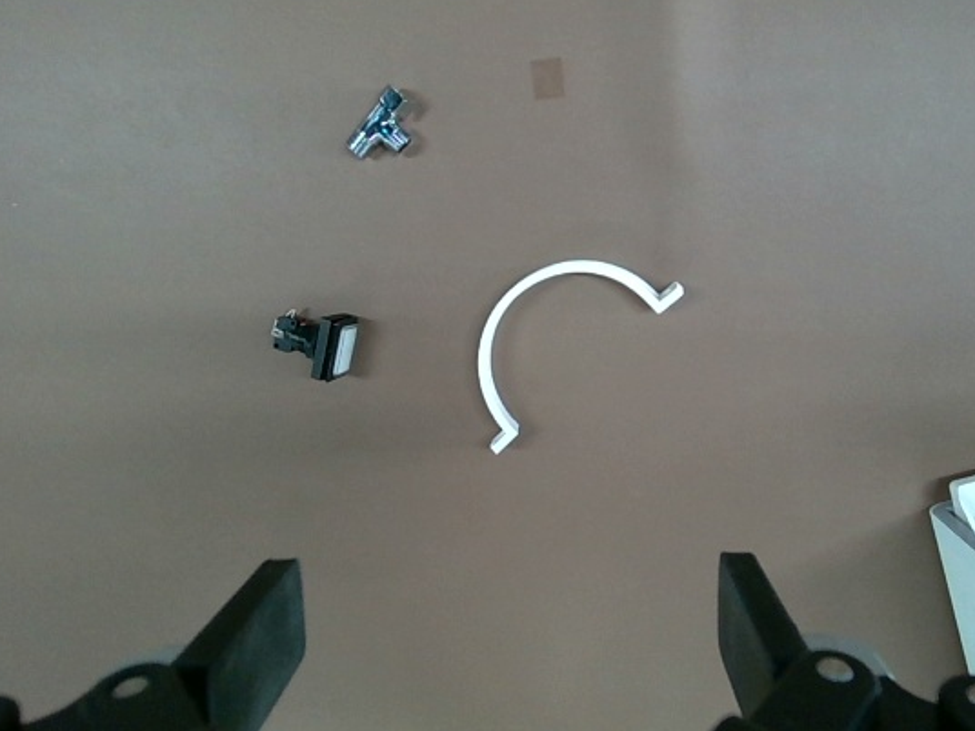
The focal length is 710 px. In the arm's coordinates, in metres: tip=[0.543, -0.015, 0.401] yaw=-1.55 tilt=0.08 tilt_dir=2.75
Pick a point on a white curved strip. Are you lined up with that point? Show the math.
White curved strip: at (572, 268)
Spot straight below the gripper: (562, 300)
Offset right in the image ≈ 0.008 m
Offset up in the image ≈ 0.027 m
Image right, in the arm's axes = (cos(yaw), sin(yaw)) = (cos(-1.55), sin(-1.55)) = (0.021, -1.000)
Image up, in the arm's axes = (-sin(yaw), cos(yaw)) = (1.000, 0.021)
Move = offset right × image right + offset up × image up = 0.008 × (0.021, -1.000) + 0.027 × (1.000, 0.021) = (0.027, -0.007) m
New position = tip + move = (0.543, -0.015) + (0.027, -0.007) = (0.570, -0.022) m
Distance to move = √(0.027² + (-0.007)²) = 0.028 m
Lined up (within 0.02 m)? 0.028 ≥ 0.02, so no
